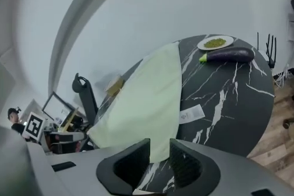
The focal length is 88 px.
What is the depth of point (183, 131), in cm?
16.0
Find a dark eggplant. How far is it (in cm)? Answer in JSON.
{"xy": [227, 54], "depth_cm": 19.7}
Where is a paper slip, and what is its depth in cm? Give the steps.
Position in the image: (191, 114)
Endpoints: (179, 119), (202, 110)
Span in the image = √((202 - 179)² + (119 - 110)²) = 25 px
Actual span ≈ 5.1 cm
Distance from the camera = focal length · actual span / span in the image = 88 · 5.1 / 25 = 18.0 cm
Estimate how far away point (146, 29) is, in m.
0.608
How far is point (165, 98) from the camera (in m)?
0.242
